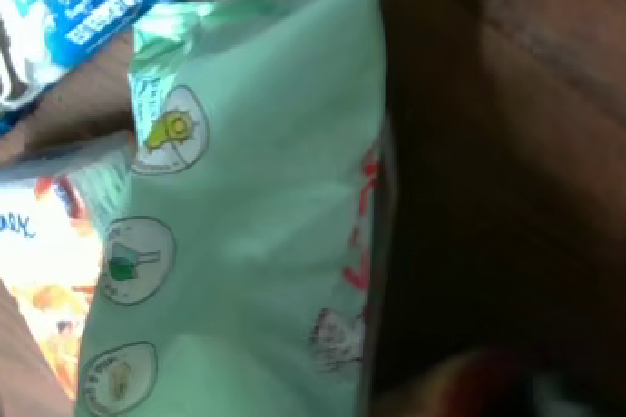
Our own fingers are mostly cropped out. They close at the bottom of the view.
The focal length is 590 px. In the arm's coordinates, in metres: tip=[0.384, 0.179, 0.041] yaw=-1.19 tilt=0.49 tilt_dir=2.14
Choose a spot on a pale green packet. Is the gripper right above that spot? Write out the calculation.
Pale green packet: pixel (225, 325)
Going straight down, the gripper lands at: (236, 414)
Error right in the picture ≈ 0.000 m
Error up in the picture ≈ 0.021 m
Picture right, in the arm's axes = (cos(yaw), sin(yaw)) = (cos(-1.19), sin(-1.19)) = (0.372, -0.928)
Picture up, in the arm's axes = (-sin(yaw), cos(yaw)) = (0.928, 0.372)
Move = error right × picture right + error up × picture up = 0.000 × (0.372, -0.928) + 0.021 × (0.928, 0.372) = (0.019, 0.008) m
Target = tip + move = (0.384, 0.179) + (0.019, 0.008) = (0.403, 0.187) m
Distance to move = √(0.019² + 0.008²) = 0.021 m
Lined up (within 0.02 m)? 0.021 ≥ 0.02, so no
